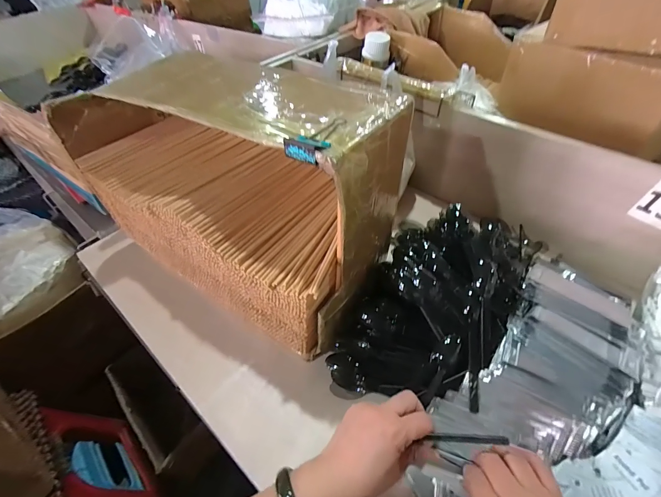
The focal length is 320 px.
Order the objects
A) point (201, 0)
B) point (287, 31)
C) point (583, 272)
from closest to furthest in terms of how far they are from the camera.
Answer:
1. point (583, 272)
2. point (287, 31)
3. point (201, 0)

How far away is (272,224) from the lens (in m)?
0.472

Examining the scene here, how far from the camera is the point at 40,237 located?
0.847 metres

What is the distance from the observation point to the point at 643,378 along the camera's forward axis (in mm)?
393

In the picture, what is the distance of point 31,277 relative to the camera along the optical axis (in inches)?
27.91

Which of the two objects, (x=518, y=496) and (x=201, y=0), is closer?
(x=518, y=496)

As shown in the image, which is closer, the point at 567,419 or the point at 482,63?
the point at 567,419

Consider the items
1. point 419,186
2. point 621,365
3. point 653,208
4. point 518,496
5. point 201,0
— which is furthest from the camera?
point 201,0

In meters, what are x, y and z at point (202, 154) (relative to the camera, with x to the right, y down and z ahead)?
(-0.257, -0.189, 0.634)

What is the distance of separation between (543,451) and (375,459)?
228 millimetres

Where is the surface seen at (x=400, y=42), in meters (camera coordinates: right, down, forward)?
(0.192, -0.559, 0.859)

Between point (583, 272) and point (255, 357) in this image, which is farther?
point (583, 272)

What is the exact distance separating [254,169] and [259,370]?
0.323m

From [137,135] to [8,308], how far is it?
51.4 cm

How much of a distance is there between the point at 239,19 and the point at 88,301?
128.1 cm

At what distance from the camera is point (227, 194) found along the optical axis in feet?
1.570

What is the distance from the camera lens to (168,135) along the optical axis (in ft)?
1.996

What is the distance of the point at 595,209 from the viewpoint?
0.535 meters

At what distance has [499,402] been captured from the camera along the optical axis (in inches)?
16.03

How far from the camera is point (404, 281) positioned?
0.469m

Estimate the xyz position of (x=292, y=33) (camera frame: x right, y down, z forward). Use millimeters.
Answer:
(-112, -631, 928)

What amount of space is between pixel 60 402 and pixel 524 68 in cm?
132.2

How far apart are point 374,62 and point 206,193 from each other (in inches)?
25.71
